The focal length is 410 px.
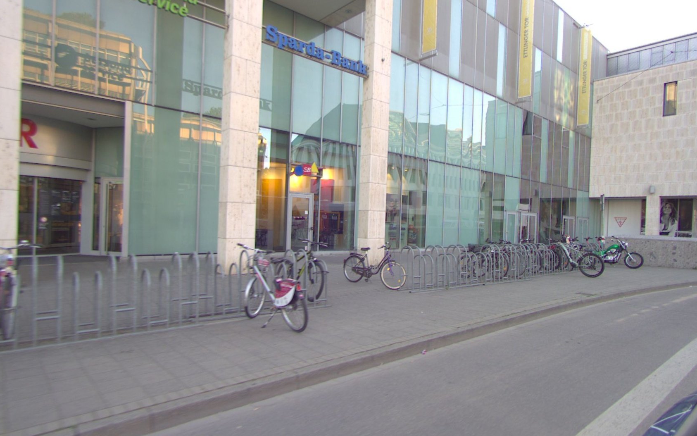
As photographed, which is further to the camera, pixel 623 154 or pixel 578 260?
pixel 623 154

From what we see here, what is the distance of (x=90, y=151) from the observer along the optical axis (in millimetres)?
13367

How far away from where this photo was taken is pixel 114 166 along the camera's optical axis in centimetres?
1334

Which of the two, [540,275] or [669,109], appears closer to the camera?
[540,275]

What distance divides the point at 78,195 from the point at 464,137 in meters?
18.7

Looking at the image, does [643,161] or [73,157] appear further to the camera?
[643,161]

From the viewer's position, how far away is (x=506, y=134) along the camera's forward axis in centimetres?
2620

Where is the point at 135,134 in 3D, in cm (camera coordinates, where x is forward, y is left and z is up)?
(1194, 630, 239)

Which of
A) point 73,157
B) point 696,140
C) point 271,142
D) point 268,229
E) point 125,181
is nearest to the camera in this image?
point 125,181

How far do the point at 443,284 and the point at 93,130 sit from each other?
12.2m

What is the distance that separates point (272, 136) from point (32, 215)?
376 inches

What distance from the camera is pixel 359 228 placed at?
14.0 meters

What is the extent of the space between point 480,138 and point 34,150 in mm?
21252

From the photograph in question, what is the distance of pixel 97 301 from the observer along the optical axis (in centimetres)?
687

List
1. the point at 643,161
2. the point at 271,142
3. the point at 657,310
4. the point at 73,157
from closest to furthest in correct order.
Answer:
the point at 657,310 → the point at 73,157 → the point at 271,142 → the point at 643,161

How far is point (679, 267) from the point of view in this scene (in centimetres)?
1666

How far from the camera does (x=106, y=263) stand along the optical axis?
1118 centimetres

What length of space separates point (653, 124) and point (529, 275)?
96.0 feet

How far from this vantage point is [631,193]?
112 feet

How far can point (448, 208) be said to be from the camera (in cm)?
2236

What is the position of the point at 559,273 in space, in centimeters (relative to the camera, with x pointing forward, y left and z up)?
(1336, -675, -172)

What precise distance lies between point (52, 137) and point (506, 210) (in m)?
23.9

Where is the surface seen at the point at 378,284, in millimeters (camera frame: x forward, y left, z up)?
(9820, -707, -1537)
